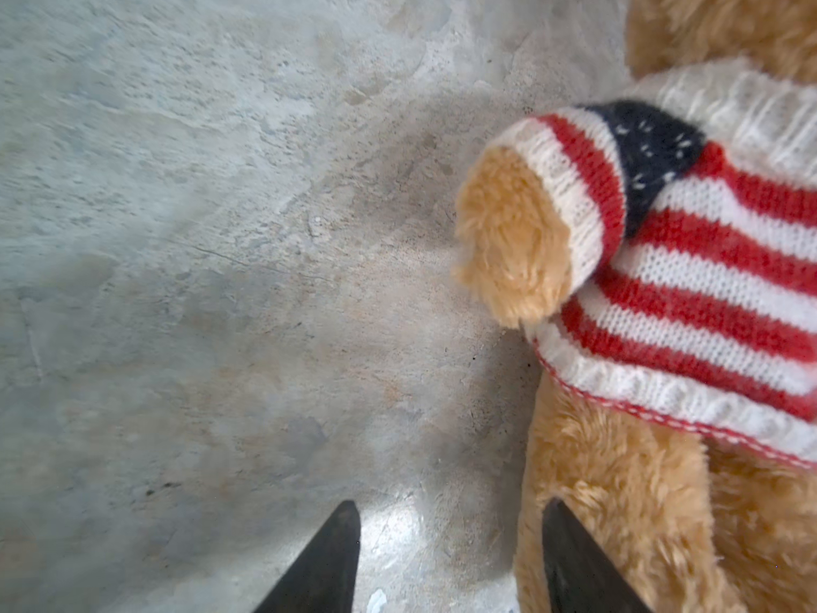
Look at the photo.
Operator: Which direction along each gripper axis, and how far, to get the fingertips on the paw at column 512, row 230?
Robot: The TCP reaches the paw at column 512, row 230 after a tool-frame translation of 1.7 cm right, 6.4 cm up and 2.8 cm forward.
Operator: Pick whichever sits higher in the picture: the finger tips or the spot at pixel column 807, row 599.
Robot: In the picture, the finger tips appear higher than the spot at pixel column 807, row 599.
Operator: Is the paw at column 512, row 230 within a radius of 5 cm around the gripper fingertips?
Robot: no
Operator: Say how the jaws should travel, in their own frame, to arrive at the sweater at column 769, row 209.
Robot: Shift 8.5 cm right, 6.8 cm up and 3.3 cm forward.
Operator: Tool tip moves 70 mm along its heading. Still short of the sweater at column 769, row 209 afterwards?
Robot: no
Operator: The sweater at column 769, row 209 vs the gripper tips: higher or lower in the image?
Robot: In the image, the sweater at column 769, row 209 appears higher than the gripper tips.
